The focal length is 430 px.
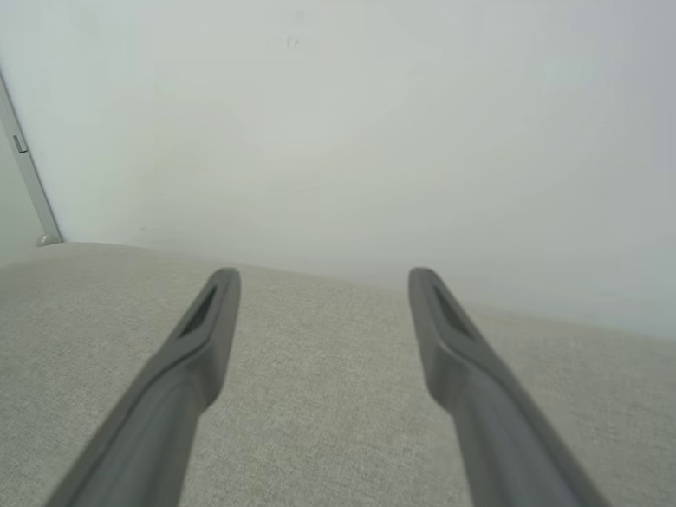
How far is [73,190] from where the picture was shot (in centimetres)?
85.4

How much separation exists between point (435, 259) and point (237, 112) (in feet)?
1.192

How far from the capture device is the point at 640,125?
1.489 ft

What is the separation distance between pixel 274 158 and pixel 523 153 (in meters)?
0.342

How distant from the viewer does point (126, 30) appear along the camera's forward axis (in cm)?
64.3

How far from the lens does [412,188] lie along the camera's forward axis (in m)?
0.574

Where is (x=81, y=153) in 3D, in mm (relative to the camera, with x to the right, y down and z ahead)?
(-505, -197, 800)

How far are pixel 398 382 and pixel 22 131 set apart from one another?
3.102ft

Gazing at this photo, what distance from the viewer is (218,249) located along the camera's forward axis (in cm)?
75.8

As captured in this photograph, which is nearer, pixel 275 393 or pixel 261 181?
pixel 275 393

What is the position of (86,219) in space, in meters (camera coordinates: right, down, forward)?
(-0.543, -0.074, 0.880)

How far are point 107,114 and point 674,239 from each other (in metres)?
0.864

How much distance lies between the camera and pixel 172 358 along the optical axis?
0.077 metres

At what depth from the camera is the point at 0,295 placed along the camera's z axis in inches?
18.40

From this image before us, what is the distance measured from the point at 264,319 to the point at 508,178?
1.119ft

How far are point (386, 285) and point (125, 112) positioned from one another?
0.537 meters

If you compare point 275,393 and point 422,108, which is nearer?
point 275,393

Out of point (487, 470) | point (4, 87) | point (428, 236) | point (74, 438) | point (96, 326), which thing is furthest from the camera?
point (4, 87)

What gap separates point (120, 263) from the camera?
1.766ft

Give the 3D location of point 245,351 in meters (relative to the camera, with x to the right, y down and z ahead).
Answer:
(-0.079, 0.083, 0.355)

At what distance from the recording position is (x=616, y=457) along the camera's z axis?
25.8 cm

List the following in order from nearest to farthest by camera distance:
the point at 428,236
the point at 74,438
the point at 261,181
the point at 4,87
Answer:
1. the point at 74,438
2. the point at 428,236
3. the point at 261,181
4. the point at 4,87

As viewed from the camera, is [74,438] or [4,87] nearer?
[74,438]
